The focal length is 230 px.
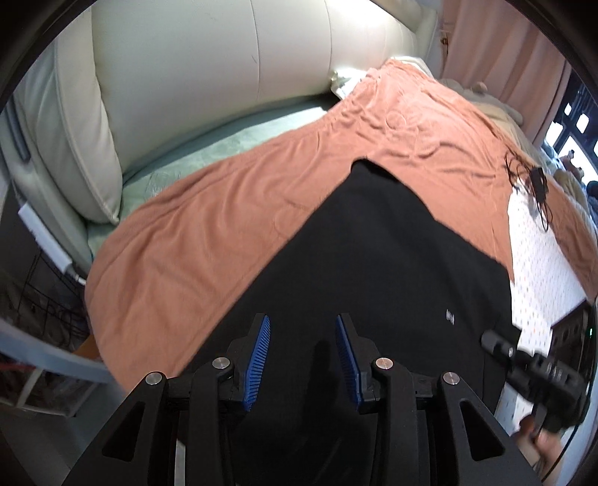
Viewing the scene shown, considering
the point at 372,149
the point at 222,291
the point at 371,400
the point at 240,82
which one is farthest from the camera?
the point at 372,149

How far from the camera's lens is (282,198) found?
281mm

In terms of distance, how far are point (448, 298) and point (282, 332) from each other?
15.6 centimetres

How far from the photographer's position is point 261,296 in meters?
0.180

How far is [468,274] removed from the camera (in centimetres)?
20.1

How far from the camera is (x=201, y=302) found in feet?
0.623

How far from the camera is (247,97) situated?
1.046 ft

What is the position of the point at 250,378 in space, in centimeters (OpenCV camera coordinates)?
(-1.8, 4.3, 7.3)

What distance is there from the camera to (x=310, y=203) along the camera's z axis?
0.941ft

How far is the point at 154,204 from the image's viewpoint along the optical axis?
224 mm

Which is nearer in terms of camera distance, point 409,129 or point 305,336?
point 305,336

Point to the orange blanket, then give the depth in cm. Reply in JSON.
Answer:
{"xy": [224, 224], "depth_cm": 23.8}

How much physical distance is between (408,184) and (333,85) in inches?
13.12

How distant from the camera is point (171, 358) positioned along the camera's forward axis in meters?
0.160

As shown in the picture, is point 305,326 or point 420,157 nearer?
point 305,326

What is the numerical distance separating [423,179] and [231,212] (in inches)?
14.61

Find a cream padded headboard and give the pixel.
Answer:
[187, 75]

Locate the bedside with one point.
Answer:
(37,337)

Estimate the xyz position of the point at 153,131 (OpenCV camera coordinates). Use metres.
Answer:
(-0.203, -0.177, 0.231)

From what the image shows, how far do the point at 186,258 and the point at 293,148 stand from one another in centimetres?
25.2

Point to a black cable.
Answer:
(539, 184)

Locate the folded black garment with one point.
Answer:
(378, 254)
